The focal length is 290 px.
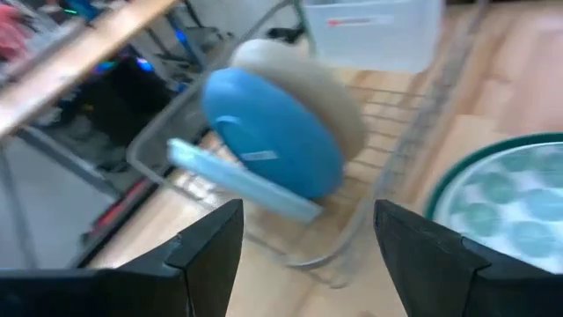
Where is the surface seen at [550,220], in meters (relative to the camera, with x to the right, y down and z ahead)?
(0.232, 0.052, 0.245)

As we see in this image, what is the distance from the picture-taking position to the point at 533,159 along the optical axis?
10.74 inches

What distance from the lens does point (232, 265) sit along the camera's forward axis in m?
0.09

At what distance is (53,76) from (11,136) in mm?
472

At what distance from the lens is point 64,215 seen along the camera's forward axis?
81.97 inches

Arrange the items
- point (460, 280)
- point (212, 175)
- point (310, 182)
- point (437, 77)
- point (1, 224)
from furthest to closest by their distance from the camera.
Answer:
point (1, 224) > point (437, 77) > point (310, 182) > point (212, 175) > point (460, 280)

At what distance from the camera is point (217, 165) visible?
24.0 centimetres

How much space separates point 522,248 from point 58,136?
7.883 ft

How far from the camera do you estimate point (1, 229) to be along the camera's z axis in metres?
2.29

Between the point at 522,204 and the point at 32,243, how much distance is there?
8.961 ft

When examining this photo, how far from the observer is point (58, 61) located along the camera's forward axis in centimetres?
179.5

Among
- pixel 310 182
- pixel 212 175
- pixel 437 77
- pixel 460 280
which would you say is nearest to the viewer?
pixel 460 280

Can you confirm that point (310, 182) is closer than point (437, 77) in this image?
Yes

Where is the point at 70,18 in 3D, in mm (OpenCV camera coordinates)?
(-1642, -1101, 2169)

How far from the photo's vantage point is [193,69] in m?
2.60

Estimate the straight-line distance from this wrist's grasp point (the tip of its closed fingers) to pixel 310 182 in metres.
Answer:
0.19

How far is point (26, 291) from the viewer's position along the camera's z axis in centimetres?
3.5

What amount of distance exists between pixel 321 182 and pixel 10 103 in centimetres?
206.2

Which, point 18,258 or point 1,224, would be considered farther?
point 1,224

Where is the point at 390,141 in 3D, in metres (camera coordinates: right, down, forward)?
(0.147, -0.028, 0.396)

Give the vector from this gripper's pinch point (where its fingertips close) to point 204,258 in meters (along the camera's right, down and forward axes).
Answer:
(-0.029, 0.004, -0.043)

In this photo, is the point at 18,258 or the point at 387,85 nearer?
the point at 387,85

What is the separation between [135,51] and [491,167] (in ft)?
8.67

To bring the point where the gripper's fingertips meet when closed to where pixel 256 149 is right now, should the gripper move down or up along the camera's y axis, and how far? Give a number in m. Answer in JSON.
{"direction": "up", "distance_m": 0.032}

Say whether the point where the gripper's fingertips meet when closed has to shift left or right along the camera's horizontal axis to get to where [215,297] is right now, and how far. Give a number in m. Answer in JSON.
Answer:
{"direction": "left", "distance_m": 0.028}

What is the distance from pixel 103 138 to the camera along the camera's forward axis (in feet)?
6.83

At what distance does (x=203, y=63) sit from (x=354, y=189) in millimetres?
2171
